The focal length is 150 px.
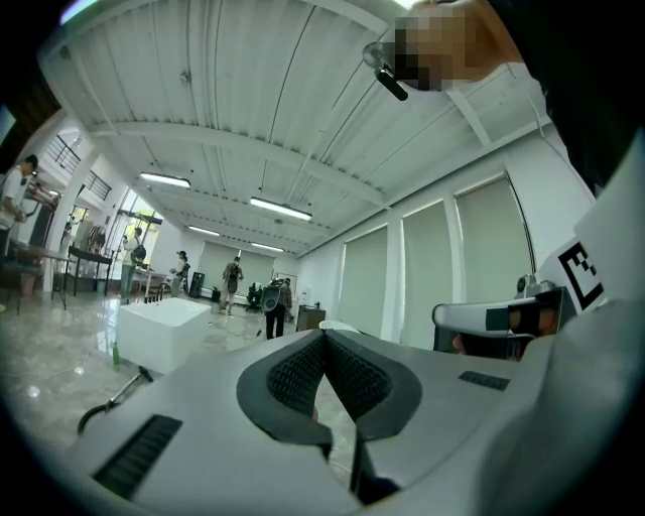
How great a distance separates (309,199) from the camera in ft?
9.566

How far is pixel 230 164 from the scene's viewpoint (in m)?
2.077

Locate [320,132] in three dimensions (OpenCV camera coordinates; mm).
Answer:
(-21, -1271, 1290)

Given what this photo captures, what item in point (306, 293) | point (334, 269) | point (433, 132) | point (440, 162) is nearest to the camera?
point (433, 132)

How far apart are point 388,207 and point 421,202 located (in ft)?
1.883

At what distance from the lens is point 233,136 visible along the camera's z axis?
148.7 centimetres

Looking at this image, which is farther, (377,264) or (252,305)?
(252,305)

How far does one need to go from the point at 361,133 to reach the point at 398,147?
497 millimetres

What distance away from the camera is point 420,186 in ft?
6.013

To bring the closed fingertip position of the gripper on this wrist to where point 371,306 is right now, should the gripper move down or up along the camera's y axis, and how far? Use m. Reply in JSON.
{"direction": "down", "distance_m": 0.858}

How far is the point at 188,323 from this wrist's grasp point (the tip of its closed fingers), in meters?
2.179

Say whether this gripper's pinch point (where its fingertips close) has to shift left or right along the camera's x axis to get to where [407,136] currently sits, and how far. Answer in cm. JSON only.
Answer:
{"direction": "right", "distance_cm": 96.2}

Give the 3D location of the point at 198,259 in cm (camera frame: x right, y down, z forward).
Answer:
(-486.0, 6.5, 497.0)

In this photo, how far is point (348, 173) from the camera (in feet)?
7.039

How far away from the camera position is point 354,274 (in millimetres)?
3381

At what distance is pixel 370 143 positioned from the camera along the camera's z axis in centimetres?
156.5

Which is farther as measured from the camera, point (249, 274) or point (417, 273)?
point (249, 274)

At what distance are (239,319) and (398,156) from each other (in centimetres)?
515.7

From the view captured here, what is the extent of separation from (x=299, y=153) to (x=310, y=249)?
379.9cm

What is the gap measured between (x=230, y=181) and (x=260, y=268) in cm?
379.2

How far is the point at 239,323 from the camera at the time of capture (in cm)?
368.2

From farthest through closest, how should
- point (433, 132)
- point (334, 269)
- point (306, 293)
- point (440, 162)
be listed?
1. point (306, 293)
2. point (334, 269)
3. point (440, 162)
4. point (433, 132)

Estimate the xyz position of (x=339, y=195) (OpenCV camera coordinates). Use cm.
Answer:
(29.3, -115.3, 266.7)

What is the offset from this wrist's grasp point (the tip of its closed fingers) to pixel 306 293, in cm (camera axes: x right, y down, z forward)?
(-55.4, 116.0, 492.9)

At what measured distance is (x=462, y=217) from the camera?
1549 mm

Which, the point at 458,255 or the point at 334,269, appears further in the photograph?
the point at 334,269

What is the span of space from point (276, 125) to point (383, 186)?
1.804 meters
